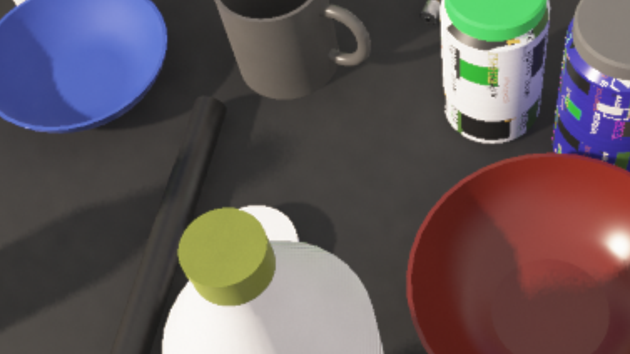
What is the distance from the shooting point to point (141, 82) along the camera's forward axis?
0.75 m

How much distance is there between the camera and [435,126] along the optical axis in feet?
2.29

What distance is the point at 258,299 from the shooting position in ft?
1.03

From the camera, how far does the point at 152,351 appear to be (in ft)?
2.08

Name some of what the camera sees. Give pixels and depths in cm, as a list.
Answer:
- jar (622, 74): 53.6 cm
- bowl (558, 289): 60.5 cm

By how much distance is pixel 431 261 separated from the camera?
23.42 inches

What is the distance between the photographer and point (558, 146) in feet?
2.11

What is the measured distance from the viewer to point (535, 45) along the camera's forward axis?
0.59 m
